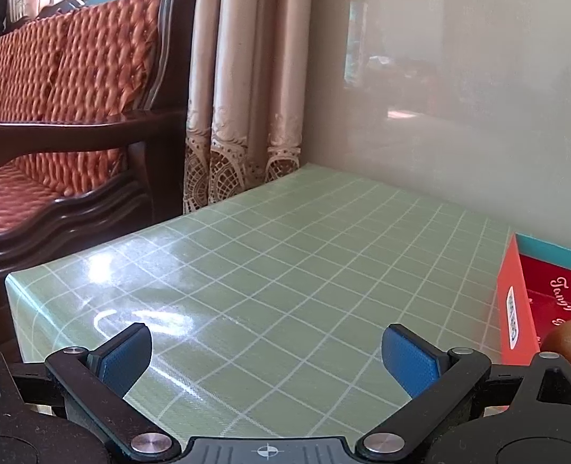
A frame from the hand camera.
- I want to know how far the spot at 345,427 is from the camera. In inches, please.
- Approximately 8.0 inches.
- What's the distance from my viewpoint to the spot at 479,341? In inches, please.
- Somewhere near 11.2 inches.
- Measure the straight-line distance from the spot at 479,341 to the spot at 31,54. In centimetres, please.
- Estimated: 143.0 centimetres.
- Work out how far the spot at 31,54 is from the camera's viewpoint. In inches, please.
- The depth is 40.7 inches.
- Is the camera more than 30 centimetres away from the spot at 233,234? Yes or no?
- Yes
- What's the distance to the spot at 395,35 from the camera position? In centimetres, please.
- The depth is 58.6 centimetres.
